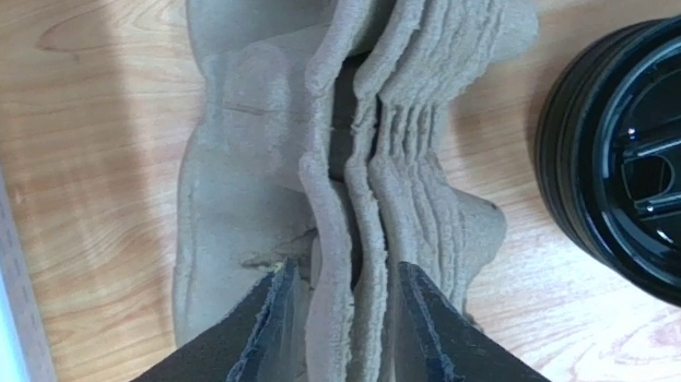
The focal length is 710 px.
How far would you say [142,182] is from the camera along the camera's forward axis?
0.892 ft

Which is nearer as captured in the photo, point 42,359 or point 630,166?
point 630,166

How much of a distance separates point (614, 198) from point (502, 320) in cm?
8.8

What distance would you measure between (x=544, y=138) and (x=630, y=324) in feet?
0.319

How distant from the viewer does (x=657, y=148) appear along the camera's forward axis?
0.219m

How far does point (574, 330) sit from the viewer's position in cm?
28.5

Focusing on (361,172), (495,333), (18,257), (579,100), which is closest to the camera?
(361,172)

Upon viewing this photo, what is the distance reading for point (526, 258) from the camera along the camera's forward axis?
0.916 feet

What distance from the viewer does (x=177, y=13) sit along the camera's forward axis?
26.2 centimetres

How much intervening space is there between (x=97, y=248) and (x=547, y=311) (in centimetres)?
17.9

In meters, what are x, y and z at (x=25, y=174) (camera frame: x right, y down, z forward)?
(-0.120, -0.006, 0.271)

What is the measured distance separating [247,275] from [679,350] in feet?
0.590

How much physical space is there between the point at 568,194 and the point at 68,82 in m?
0.183

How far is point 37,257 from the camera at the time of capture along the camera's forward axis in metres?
0.276

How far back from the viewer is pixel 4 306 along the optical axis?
17.3 centimetres

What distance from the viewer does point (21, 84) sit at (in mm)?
265

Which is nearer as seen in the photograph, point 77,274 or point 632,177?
point 632,177

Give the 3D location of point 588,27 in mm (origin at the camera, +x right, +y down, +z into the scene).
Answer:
(93, -61, 264)

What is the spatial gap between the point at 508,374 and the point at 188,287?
0.194 metres

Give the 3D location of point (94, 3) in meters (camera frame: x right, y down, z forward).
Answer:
(-0.090, -0.069, 0.261)

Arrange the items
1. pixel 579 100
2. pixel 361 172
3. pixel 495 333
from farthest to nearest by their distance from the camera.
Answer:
1. pixel 495 333
2. pixel 579 100
3. pixel 361 172

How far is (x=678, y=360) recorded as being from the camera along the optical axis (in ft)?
0.943
